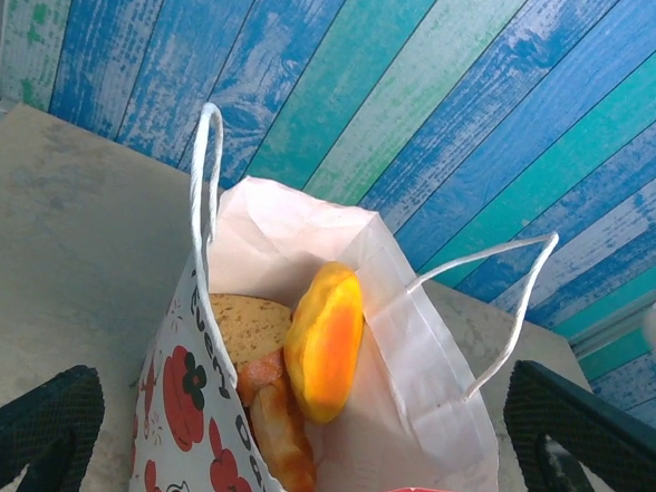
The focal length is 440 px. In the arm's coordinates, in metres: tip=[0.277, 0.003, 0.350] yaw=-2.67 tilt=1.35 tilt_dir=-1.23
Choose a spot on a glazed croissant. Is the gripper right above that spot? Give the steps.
Glazed croissant: at (282, 437)
Going straight down, the gripper lands: below the image
Error right in the image ≈ 0.094 m
Error up in the image ≈ 0.083 m
Image right, in the arm's axes = (cos(yaw), sin(yaw)) = (cos(-2.67), sin(-2.67)) = (-0.891, -0.454)
Image up, in the arm's axes = (-sin(yaw), cos(yaw)) = (0.454, -0.891)
Move = error right * image right + error up * image up = 0.094 * (-0.891, -0.454) + 0.083 * (0.454, -0.891) = (-0.046, -0.117) m
Goal = tip + move = (0.277, 0.003) + (-0.046, -0.117) = (0.231, -0.114) m
Length of the move = sqrt((-0.046)^2 + (-0.117)^2) = 0.126 m
Lined up (within 0.02 m)? 0.126 >= 0.02, so no
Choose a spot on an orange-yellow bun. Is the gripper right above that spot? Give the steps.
Orange-yellow bun: at (325, 340)
Going straight down, the gripper lands: below the image
Error right in the image ≈ 0.098 m
Error up in the image ≈ 0.131 m
Image right, in the arm's axes = (cos(yaw), sin(yaw)) = (cos(-2.67), sin(-2.67)) = (-0.891, -0.454)
Image up, in the arm's axes = (-sin(yaw), cos(yaw)) = (0.454, -0.891)
Move = error right * image right + error up * image up = 0.098 * (-0.891, -0.454) + 0.131 * (0.454, -0.891) = (-0.028, -0.161) m
Goal = tip + move = (0.277, 0.003) + (-0.028, -0.161) = (0.249, -0.158) m
Length of the move = sqrt((-0.028)^2 + (-0.161)^2) = 0.163 m
Lined up (within 0.02 m)? 0.163 >= 0.02, so no
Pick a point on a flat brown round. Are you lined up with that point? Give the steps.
Flat brown round: at (248, 322)
Going straight down, the gripper lands: below the image
Error right in the image ≈ 0.057 m
Error up in the image ≈ 0.162 m
Image right, in the arm's axes = (cos(yaw), sin(yaw)) = (cos(-2.67), sin(-2.67)) = (-0.891, -0.454)
Image up, in the arm's axes = (-sin(yaw), cos(yaw)) = (0.454, -0.891)
Move = error right * image right + error up * image up = 0.057 * (-0.891, -0.454) + 0.162 * (0.454, -0.891) = (0.023, -0.170) m
Goal = tip + move = (0.277, 0.003) + (0.023, -0.170) = (0.300, -0.167) m
Length of the move = sqrt(0.023^2 + (-0.170)^2) = 0.172 m
Lined up (within 0.02 m)? 0.172 >= 0.02, so no
